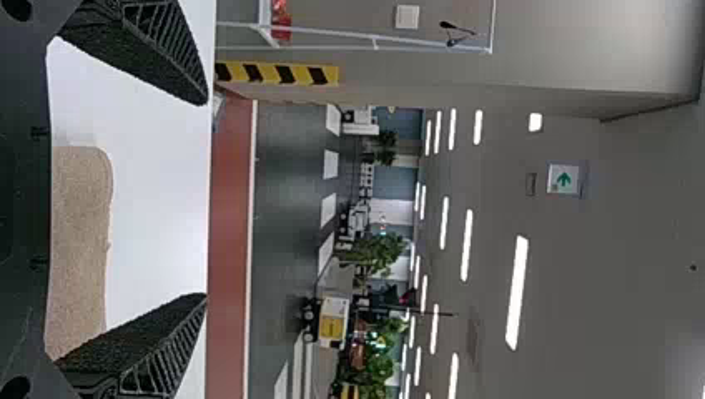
The depth at the spot at 484,216 is 5.49 meters.
Of the spot at 276,192 and the spot at 220,42, the more remote from the camera is the spot at 276,192.
The spot at 290,236 sits 4.59 meters from the camera.
Relative to the camera, the spot at 562,42 sits at a depth of 1.89 meters.
The distance between the lens and the spot at 484,343 is 5.07 meters.
Taking depth into account, the spot at 562,42 and the spot at 484,216 are 3.87 meters apart.
